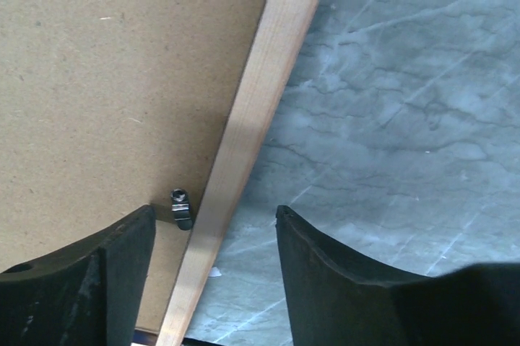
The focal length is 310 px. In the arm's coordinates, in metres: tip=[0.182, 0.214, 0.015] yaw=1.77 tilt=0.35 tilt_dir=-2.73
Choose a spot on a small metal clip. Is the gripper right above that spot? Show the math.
Small metal clip: at (181, 205)
Spot straight below the gripper: (214, 210)
Error right in the picture ≈ -0.016 m
Error up in the picture ≈ 0.001 m
Picture right, in the arm's axes = (cos(yaw), sin(yaw)) = (cos(1.77), sin(1.77)) = (-0.198, 0.980)
Picture up, in the arm's axes = (-sin(yaw), cos(yaw)) = (-0.980, -0.198)
Move = error right * picture right + error up * picture up = -0.016 * (-0.198, 0.980) + 0.001 * (-0.980, -0.198) = (0.002, -0.016) m
New position = tip + move = (0.182, 0.214) + (0.002, -0.016) = (0.184, 0.198) m
Length of the move = sqrt(0.002^2 + (-0.016)^2) = 0.016 m
Lined up (within 0.02 m)? 0.016 < 0.02, so yes
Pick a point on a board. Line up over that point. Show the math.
Board: at (75, 93)
Spot straight below the gripper: (214, 210)
Error right in the picture ≈ -0.055 m
Error up in the picture ≈ 0.056 m
Picture right, in the arm's axes = (cos(yaw), sin(yaw)) = (cos(1.77), sin(1.77)) = (-0.198, 0.980)
Picture up, in the arm's axes = (-sin(yaw), cos(yaw)) = (-0.980, -0.198)
Move = error right * picture right + error up * picture up = -0.055 * (-0.198, 0.980) + 0.056 * (-0.980, -0.198) = (-0.044, -0.065) m
New position = tip + move = (0.182, 0.214) + (-0.044, -0.065) = (0.138, 0.149) m
Length of the move = sqrt((-0.044)^2 + (-0.065)^2) = 0.078 m
Lined up before the move (within 0.02 m)? 0.078 >= 0.02, so no
